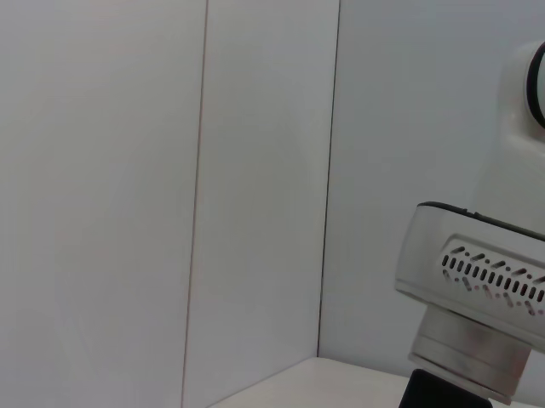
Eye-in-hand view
Q: Quick check: how far is the spot at pixel (229, 235) from the spot at pixel (485, 138)?
(A) 48.3 cm
(B) 77.7 cm
(C) 30.0 cm
(D) 125.2 cm
A: (A) 48.3 cm
Q: Can you measure the spot at pixel (421, 21) to the spot at pixel (246, 55)?
(A) 23.1 cm
(B) 39.5 cm
(C) 13.5 cm
(D) 67.4 cm
A: (B) 39.5 cm
Q: From the camera's point of view, which is nearer: the spot at pixel (246, 55) or the spot at pixel (377, 124)?
(A) the spot at pixel (246, 55)
(B) the spot at pixel (377, 124)
A: (A) the spot at pixel (246, 55)
